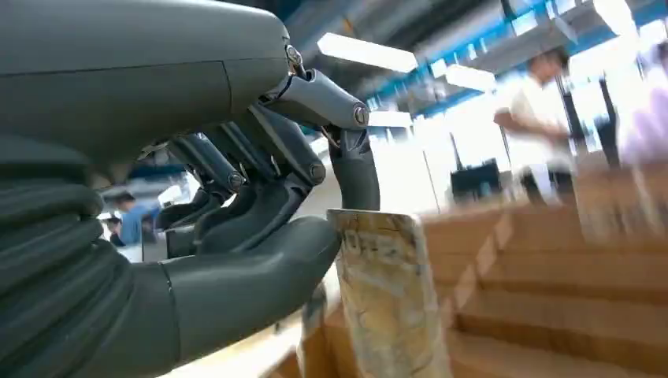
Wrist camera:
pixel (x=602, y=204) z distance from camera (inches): 7.2
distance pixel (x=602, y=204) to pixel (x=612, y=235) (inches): 0.7
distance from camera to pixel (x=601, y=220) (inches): 7.2
